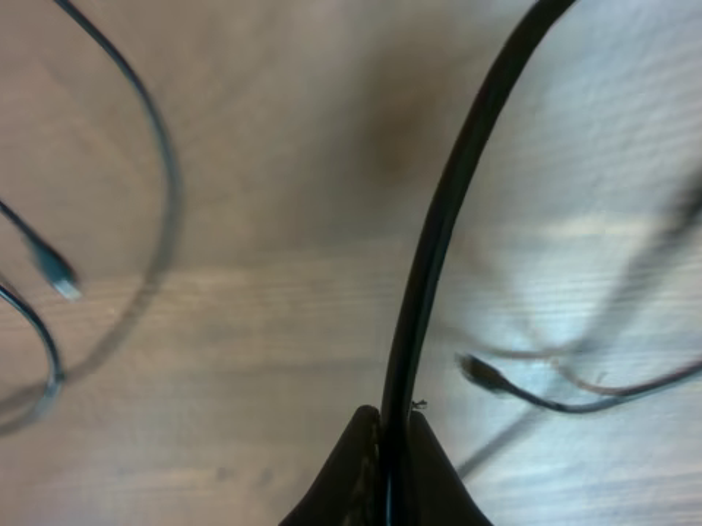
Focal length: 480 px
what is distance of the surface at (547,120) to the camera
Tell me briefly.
21.1 cm or so.

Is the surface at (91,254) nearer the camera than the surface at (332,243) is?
No.

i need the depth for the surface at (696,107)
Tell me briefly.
Around 19.2 cm.

